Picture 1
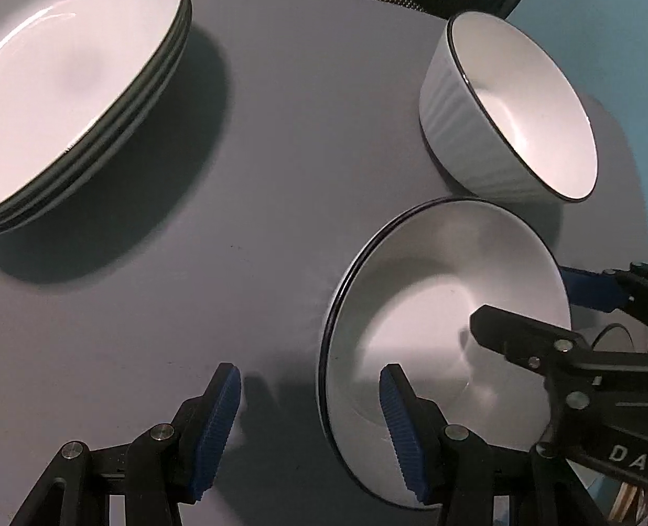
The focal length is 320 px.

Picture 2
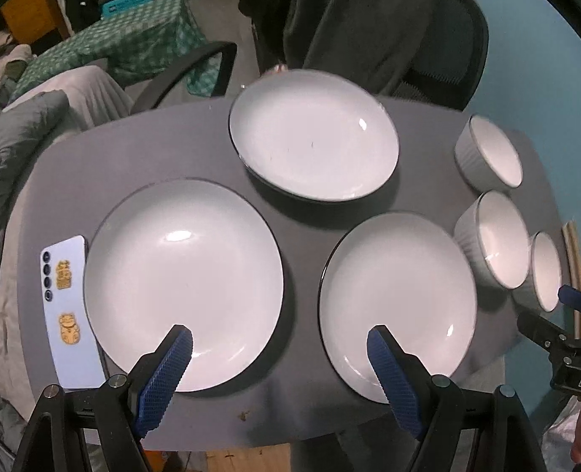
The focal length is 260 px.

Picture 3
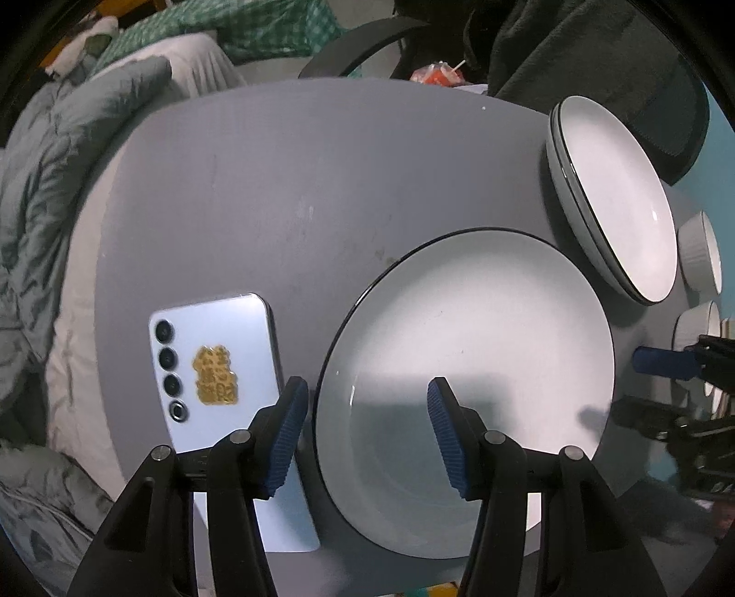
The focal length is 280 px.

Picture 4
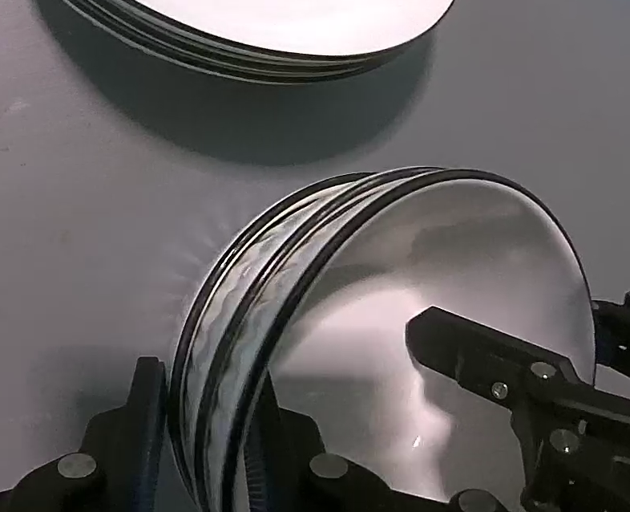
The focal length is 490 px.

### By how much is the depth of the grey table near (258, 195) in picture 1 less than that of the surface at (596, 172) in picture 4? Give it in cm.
13.3

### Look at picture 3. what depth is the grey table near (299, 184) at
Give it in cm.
13.3

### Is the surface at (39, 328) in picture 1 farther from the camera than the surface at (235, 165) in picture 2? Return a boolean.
False

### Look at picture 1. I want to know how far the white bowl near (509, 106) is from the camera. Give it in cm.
15.7

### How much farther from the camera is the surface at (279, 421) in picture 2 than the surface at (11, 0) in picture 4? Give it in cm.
5.5

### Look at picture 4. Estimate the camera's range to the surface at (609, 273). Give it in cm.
28.5

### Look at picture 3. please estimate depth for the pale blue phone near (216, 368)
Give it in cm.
11.8

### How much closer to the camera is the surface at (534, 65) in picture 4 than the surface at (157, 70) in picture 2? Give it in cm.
79.4

